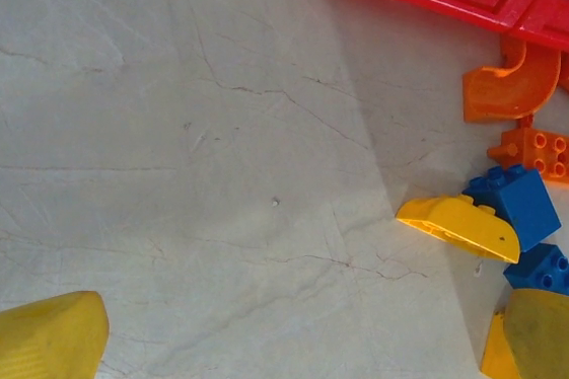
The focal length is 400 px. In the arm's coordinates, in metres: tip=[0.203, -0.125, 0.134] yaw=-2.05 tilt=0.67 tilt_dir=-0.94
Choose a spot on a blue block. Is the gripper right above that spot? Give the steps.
Blue block: at (515, 192)
Going straight down, the gripper lands at: (226, 260)
Gap right in the picture ≈ 0.155 m
Gap up in the picture ≈ 0.036 m
Picture right, in the arm's axes = (cos(yaw), sin(yaw)) = (cos(-2.05), sin(-2.05)) = (-0.461, -0.887)
Picture up, in the arm's axes = (-sin(yaw), cos(yaw)) = (0.887, -0.461)
Move = gap right × picture right + gap up × picture up = 0.155 × (-0.461, -0.887) + 0.036 × (0.887, -0.461) = (-0.040, -0.154) m
New position = tip + move = (0.203, -0.125) + (-0.040, -0.154) = (0.163, -0.279) m
Distance to move = √((-0.040)² + (-0.154)²) = 0.159 m
Lined up (within 0.02 m)? 0.159 ≥ 0.02, so no
